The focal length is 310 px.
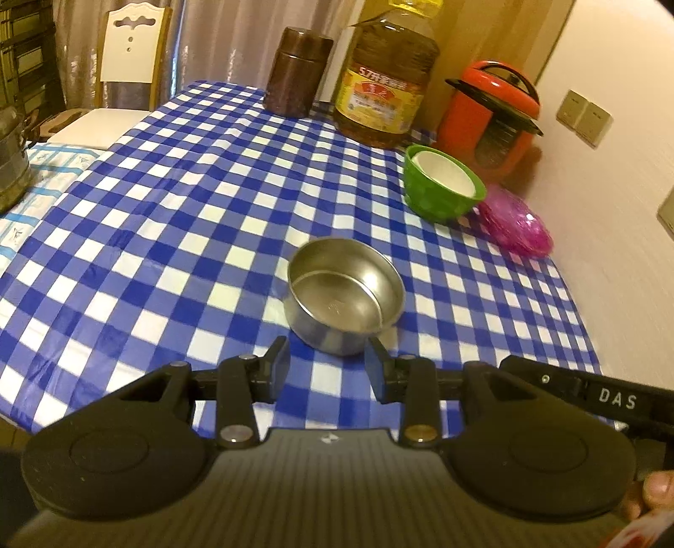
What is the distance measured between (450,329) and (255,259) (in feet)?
0.786

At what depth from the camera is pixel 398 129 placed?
0.608 m

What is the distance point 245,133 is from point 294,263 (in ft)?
1.174

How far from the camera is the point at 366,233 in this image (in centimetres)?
42.7

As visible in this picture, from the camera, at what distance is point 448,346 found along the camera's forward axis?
32.9cm

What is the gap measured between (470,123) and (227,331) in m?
0.607

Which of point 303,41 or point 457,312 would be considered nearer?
point 457,312

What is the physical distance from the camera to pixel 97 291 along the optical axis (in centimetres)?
24.5

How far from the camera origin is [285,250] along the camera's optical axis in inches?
14.29

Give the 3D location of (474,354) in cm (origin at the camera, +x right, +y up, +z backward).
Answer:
(17.1, -10.3, -33.1)

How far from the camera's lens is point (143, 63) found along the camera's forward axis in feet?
3.379

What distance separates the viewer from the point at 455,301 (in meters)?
0.384

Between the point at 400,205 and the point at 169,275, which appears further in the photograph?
the point at 400,205

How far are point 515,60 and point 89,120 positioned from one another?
1.666 meters

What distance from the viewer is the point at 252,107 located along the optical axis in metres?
0.621

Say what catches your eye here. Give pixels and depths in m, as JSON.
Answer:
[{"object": "large oil bottle", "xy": [385, 80], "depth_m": 0.521}, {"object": "white bowl", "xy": [446, 173], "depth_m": 0.525}, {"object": "brown canister", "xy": [297, 72], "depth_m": 0.565}, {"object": "red rice cooker", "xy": [490, 122], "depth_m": 0.532}, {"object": "white chair", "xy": [126, 63], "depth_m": 1.014}, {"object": "steel bowl", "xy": [343, 295], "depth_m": 0.331}]

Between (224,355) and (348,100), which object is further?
(348,100)

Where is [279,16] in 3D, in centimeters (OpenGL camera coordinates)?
(-24.7, 124.2, -118.4)
